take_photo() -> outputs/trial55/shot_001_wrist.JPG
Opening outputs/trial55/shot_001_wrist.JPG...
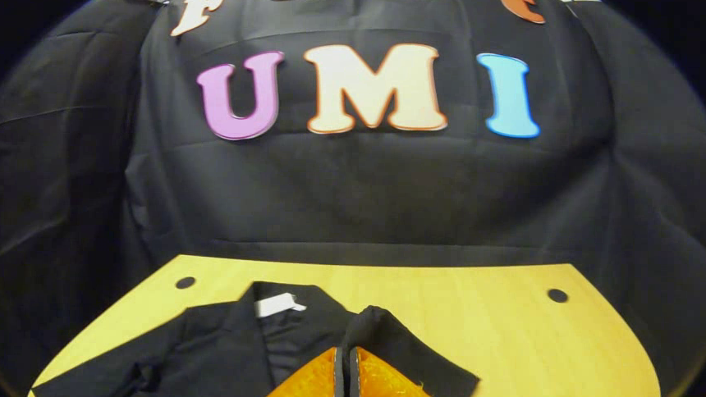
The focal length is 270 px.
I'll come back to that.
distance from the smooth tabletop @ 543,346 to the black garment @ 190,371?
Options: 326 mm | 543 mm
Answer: 543 mm
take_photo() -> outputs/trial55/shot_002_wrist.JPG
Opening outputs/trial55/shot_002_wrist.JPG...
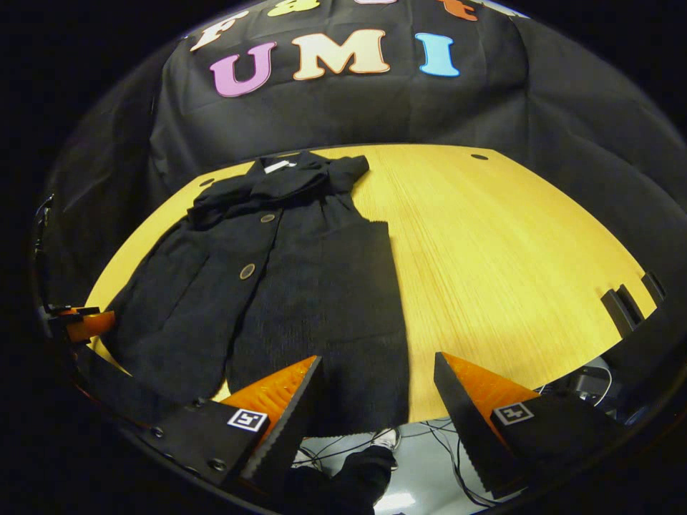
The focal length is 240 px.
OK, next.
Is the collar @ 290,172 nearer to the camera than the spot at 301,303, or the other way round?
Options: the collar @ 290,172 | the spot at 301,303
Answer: the spot at 301,303
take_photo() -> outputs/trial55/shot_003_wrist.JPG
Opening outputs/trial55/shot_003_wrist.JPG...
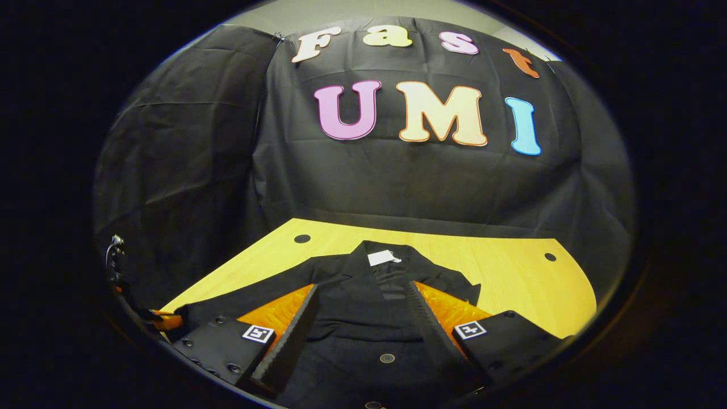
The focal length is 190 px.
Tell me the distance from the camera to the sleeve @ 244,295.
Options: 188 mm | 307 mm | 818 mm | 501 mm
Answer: 307 mm
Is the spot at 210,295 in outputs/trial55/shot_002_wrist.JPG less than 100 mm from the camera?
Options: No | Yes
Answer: No
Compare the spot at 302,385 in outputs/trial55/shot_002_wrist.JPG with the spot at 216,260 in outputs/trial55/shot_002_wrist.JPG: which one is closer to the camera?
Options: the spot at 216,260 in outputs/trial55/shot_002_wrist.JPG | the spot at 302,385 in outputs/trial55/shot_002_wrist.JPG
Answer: the spot at 302,385 in outputs/trial55/shot_002_wrist.JPG
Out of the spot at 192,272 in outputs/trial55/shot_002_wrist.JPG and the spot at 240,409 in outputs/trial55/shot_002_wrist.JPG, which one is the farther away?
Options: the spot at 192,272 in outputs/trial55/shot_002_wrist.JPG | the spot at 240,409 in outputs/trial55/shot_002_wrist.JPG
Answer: the spot at 192,272 in outputs/trial55/shot_002_wrist.JPG
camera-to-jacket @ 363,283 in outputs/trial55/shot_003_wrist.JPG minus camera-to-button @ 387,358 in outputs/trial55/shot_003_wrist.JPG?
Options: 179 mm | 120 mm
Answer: 179 mm
